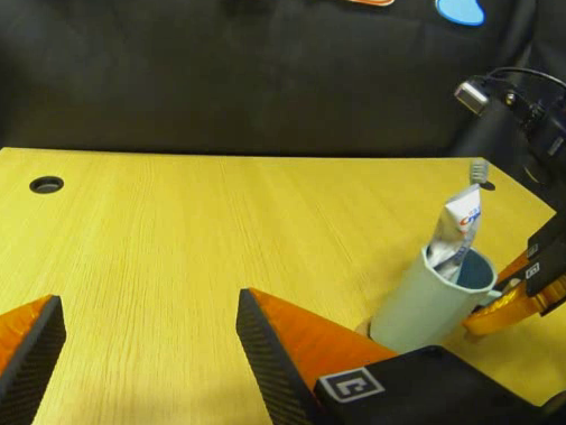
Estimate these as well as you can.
how far away is the surface at (12,90) from the camera in this shot
Use a full sentence.
The camera sees the surface at (12,90) at a depth of 402 millimeters.
Distance from camera to the surface at (89,39): does it exceed 200 millimeters?
yes
How far away from the viewer does the surface at (235,6) sit? Use a full sentence.
In this image, the depth of the surface at (235,6) is roughly 456 millimeters.
The surface at (28,79) is how far from the camera? Use a full sentence.
Along the camera's viewing axis, the surface at (28,79) is 402 millimeters out.
What distance separates the surface at (311,339) from the camera? Use a full sentence.
The photo places the surface at (311,339) at a depth of 127 millimeters.
Quick one: depth of the surface at (232,74)? Use a full sentence.
The distance between the camera and the surface at (232,74) comes out to 527 millimeters.
